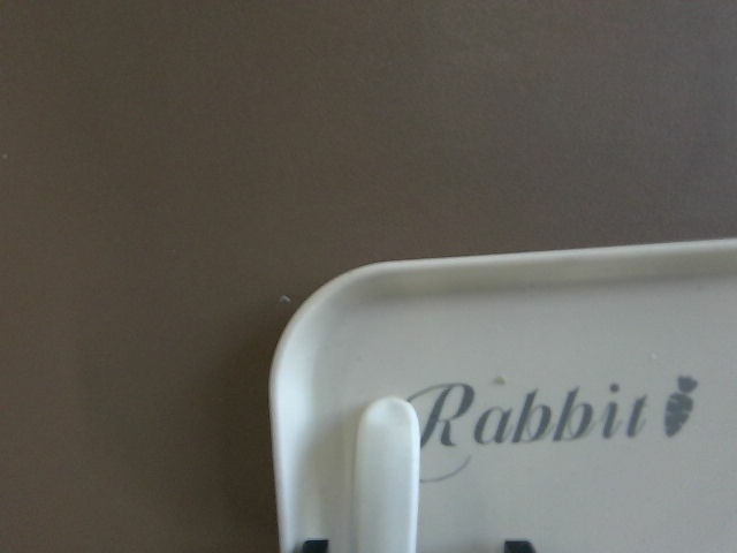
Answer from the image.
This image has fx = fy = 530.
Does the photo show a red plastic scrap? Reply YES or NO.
NO
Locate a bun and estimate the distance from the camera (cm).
The camera can't see the bun from here.
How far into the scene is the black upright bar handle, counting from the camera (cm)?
I don't see a black upright bar handle.
Where along the depth axis is the point at (100, 59), counting from the camera (cm)?
about 16.3 centimetres
Any handle in view? Reply YES or NO.
YES
Estimate how far from the lens the point at (241, 144) is. Report lengths in cm.
about 16.0 centimetres
